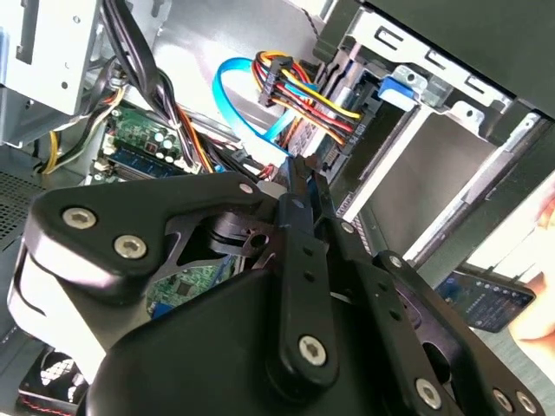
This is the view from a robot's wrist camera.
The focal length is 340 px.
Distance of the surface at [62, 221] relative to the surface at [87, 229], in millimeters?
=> 5
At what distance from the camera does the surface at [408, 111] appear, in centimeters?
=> 17.2
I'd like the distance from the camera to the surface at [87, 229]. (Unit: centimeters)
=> 6.9
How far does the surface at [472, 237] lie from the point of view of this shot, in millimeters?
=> 182
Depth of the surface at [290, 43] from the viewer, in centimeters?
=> 29.4
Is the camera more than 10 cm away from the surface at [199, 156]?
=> yes
